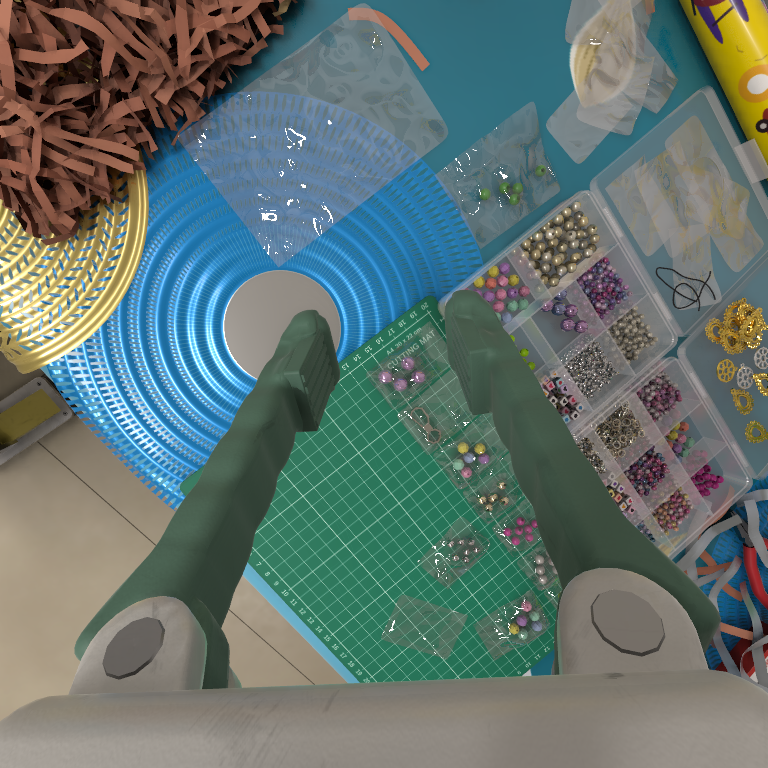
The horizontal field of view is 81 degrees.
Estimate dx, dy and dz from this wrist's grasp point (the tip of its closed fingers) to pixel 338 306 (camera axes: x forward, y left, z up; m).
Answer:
(0.130, 0.034, 0.036)

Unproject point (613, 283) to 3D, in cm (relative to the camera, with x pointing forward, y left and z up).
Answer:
(32.8, -17.0, 7.4)

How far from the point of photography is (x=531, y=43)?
0.999 feet

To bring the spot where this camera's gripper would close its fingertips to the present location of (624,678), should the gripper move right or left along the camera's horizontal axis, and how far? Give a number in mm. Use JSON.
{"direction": "right", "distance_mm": 25}

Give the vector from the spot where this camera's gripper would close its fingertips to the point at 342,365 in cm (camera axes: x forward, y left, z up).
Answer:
(13.2, 3.1, -0.4)

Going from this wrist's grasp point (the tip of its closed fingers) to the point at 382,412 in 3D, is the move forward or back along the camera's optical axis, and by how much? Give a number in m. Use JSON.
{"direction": "forward", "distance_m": 0.142}

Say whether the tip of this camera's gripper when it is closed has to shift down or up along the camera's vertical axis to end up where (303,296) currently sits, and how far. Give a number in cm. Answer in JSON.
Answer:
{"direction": "up", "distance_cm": 4.2}

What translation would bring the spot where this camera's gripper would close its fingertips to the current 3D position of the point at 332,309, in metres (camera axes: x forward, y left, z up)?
(0.129, 0.038, 0.034)

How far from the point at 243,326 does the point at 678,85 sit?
1.183ft

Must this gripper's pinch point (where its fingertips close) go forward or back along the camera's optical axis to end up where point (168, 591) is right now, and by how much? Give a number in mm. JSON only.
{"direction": "back", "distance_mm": 93}

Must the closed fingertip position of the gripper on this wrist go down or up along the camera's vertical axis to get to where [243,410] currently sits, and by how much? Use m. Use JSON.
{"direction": "down", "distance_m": 0.025}

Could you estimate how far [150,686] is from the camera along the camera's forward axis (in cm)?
6.6

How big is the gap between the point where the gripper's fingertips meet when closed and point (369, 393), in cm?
14.1

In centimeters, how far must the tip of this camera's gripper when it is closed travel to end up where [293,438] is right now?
5.7

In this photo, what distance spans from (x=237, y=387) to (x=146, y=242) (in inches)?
4.21

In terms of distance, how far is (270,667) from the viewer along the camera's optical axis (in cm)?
113.4

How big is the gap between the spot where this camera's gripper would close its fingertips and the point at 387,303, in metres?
0.14

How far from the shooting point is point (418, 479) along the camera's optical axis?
1.081 ft

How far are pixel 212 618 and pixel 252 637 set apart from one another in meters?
1.23

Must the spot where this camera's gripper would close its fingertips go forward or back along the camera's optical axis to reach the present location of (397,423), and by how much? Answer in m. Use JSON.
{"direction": "forward", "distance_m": 0.145}
